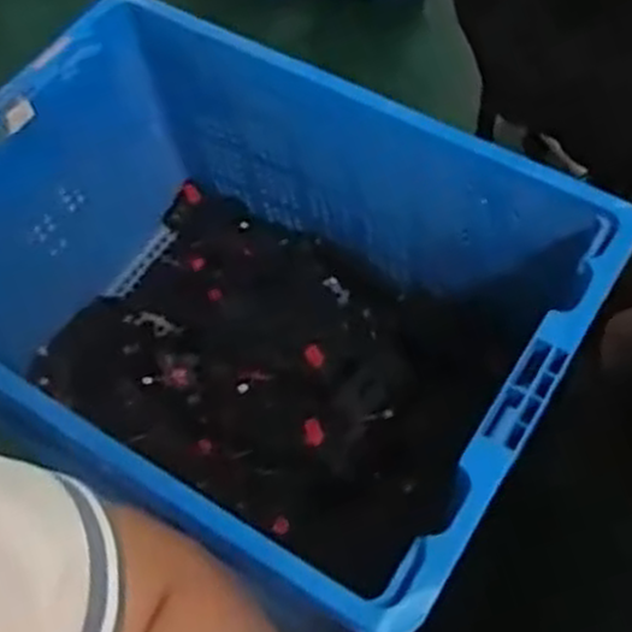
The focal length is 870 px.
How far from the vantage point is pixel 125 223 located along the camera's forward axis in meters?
1.027

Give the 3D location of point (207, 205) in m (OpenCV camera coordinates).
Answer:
(-0.134, -0.140, 1.103)

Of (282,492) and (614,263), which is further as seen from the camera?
(282,492)

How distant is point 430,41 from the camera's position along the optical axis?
164.7 centimetres

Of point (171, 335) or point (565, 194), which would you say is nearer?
point (565, 194)

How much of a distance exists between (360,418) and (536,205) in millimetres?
269

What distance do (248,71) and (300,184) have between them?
0.141m

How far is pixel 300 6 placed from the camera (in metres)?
1.640

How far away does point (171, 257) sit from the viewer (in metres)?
1.094

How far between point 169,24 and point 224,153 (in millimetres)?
153

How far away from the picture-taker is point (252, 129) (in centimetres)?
93.0

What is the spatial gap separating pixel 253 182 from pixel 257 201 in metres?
0.031

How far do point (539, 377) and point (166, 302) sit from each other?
545 mm

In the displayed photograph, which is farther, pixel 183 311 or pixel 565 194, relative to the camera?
pixel 183 311

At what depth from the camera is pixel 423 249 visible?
924mm

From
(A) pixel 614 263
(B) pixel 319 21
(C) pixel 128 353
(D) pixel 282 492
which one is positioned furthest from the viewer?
(B) pixel 319 21

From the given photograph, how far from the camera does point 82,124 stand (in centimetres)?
93.3

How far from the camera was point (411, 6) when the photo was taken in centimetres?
159.9

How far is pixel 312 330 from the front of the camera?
0.957 m

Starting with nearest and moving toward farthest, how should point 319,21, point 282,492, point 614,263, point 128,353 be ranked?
point 614,263 < point 282,492 < point 128,353 < point 319,21

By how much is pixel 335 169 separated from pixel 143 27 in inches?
9.55

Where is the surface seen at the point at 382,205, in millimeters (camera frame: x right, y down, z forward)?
(71, -118, 918)

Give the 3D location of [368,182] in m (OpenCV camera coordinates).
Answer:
(0.056, -0.140, 0.907)
